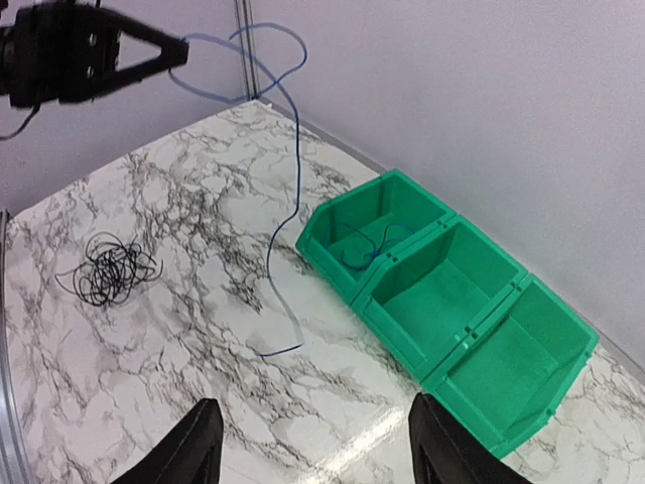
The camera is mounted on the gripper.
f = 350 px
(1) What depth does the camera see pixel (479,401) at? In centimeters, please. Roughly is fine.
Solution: Its depth is about 33cm.
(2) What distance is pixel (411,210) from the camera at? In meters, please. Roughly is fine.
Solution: Looks like 0.49m.
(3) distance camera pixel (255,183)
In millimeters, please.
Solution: That's 609mm.
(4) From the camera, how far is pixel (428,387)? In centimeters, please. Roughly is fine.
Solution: The depth is 32cm.
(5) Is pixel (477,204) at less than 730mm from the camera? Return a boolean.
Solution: true
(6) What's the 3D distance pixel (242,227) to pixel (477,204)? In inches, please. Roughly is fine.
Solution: 15in
